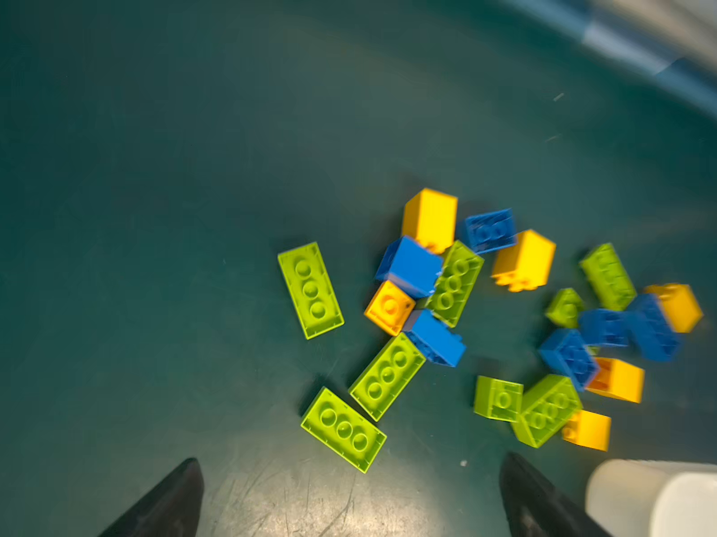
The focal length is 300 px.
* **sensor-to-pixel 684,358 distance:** 0.365m
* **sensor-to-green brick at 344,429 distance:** 0.225m
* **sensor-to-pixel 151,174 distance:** 0.217m
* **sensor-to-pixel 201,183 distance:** 0.226m
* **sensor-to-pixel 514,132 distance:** 0.325m
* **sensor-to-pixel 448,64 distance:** 0.310m
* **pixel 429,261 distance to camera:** 0.240m
